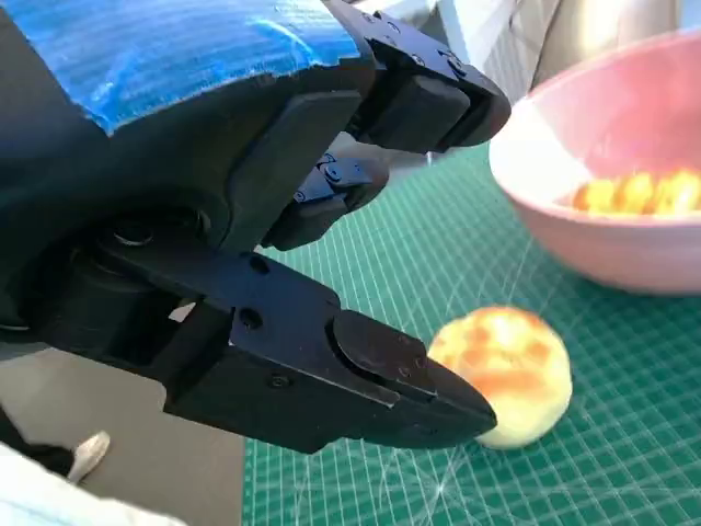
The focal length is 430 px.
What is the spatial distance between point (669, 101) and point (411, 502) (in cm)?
30.1

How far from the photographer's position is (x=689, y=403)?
213 millimetres

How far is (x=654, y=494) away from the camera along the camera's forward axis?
192 millimetres

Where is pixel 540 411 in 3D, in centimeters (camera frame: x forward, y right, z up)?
(21.6, 9.7, -7.4)

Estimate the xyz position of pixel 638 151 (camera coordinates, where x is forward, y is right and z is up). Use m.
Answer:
(0.296, 0.201, 0.079)

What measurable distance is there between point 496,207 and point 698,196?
0.580 ft

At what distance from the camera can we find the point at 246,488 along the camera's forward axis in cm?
28.3

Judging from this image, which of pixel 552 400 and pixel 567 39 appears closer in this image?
pixel 552 400

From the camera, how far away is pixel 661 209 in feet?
0.74

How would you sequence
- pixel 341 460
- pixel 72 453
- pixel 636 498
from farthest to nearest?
pixel 72 453, pixel 341 460, pixel 636 498

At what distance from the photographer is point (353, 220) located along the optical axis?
47.8 centimetres

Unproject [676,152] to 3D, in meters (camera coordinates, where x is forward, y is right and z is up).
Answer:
(0.288, 0.222, 0.077)

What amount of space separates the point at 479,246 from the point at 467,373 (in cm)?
16.3

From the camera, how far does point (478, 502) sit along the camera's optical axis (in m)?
0.22

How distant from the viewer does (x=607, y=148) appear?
299mm

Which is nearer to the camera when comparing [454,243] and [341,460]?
[341,460]

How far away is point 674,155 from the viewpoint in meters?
0.29

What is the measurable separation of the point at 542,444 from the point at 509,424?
0.104 ft

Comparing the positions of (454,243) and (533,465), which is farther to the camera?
(454,243)

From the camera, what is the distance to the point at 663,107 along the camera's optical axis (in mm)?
284

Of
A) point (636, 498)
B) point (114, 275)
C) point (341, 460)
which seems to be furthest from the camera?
point (341, 460)

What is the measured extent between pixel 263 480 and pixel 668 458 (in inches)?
8.97

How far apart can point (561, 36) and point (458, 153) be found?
1534 millimetres
